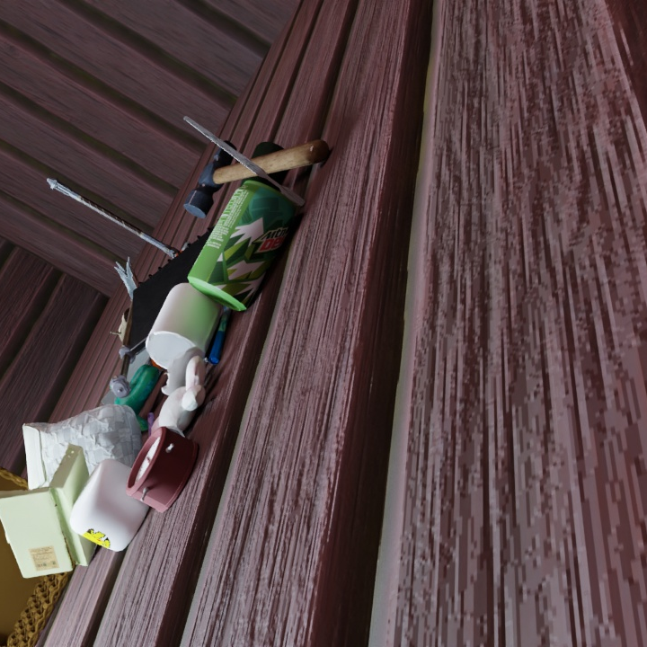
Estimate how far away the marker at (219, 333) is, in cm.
105.7
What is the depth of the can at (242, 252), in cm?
101.3
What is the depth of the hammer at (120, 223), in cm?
146.8
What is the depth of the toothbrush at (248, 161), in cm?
101.9
